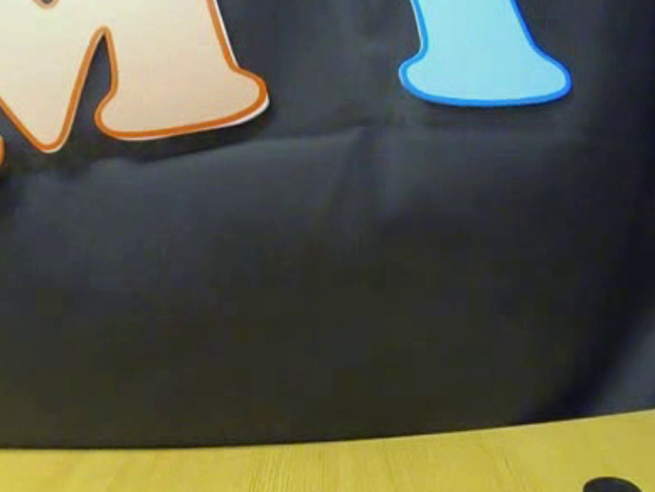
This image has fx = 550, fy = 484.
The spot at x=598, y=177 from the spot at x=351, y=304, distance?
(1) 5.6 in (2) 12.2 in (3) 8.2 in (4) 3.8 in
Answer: 2
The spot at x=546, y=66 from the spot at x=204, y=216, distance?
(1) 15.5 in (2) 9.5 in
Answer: 1
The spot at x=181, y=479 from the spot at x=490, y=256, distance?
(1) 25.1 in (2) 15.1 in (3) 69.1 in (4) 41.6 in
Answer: 2
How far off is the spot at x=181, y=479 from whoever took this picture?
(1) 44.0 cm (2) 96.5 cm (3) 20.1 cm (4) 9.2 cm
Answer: 1
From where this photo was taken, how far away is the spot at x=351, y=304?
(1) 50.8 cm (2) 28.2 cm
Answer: 1
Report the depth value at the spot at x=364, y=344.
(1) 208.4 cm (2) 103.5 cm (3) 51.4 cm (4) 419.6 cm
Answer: 3
